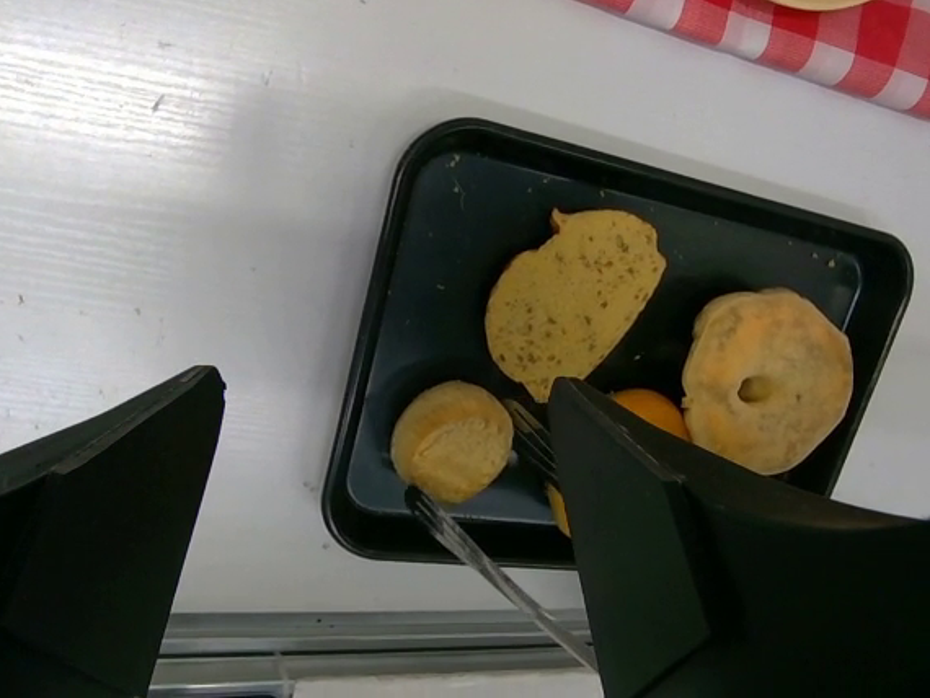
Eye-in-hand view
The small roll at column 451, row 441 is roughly 6.3 cm across.
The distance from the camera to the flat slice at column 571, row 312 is 33.9 cm.
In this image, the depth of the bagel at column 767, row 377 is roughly 36.4 cm.
